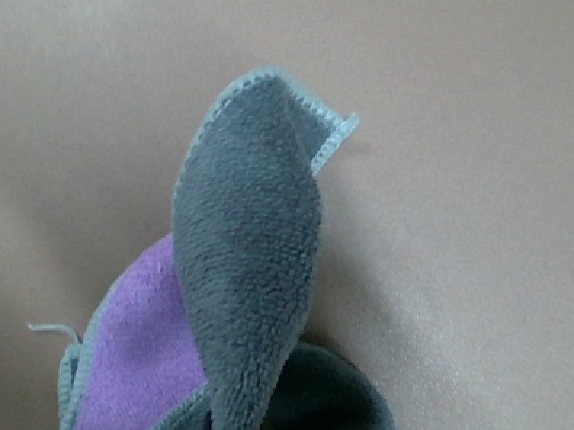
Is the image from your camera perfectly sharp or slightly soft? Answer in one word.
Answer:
Soft
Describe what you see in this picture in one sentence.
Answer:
A crumpled grey and purple fuzzy cloth with light grey-blue stitched edges stands up in folds against a plain beige-grey surface.
Does the towel at x=244, y=260 lie farther from the camera than point x=515, y=305? Reply YES or NO.
Answer:
NO
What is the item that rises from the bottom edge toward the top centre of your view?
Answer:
A grey and purple cloth
Given 17 centimeters, is point x=513, y=295 nearer the camera than that? Reply YES or NO.
Answer:
NO
